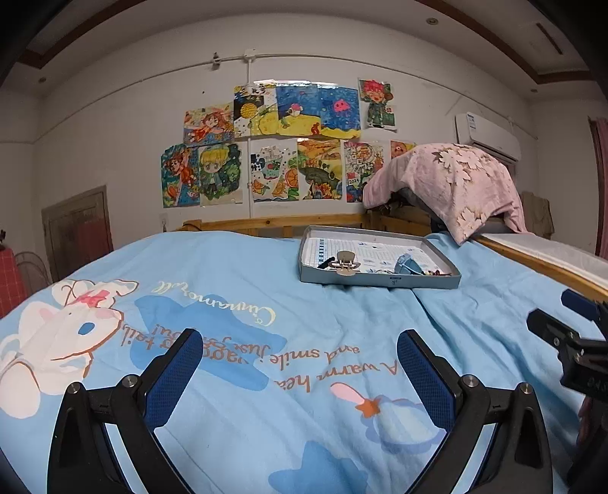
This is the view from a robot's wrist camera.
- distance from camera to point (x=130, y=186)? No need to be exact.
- 1.13 m.
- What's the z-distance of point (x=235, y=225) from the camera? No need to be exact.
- 1.26 m.
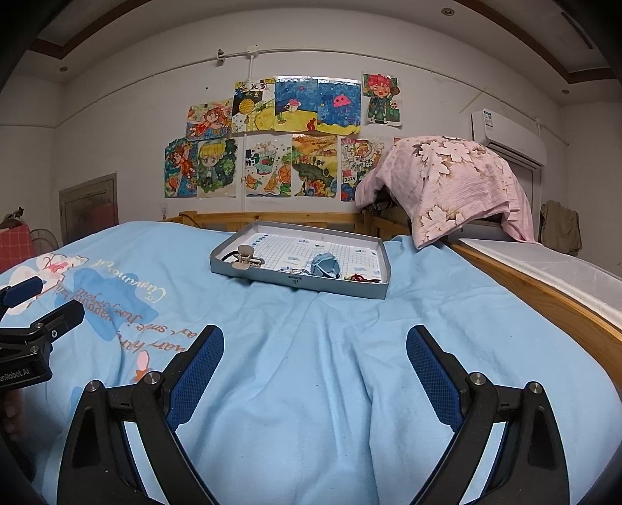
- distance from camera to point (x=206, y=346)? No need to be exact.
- 0.09 m.
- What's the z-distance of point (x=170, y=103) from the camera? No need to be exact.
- 1.10 m.
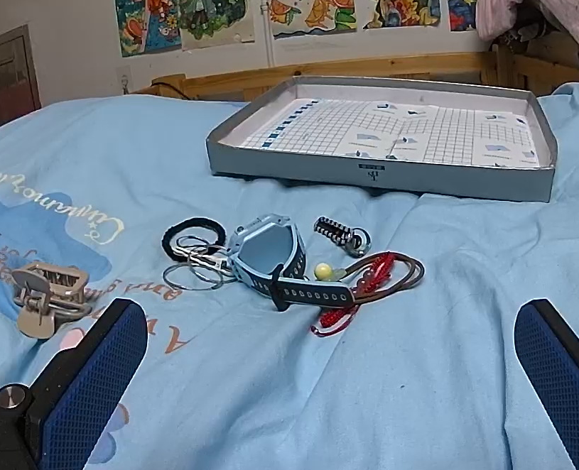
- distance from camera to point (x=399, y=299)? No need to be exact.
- 0.25 m.
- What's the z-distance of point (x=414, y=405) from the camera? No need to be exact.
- 0.18 m.
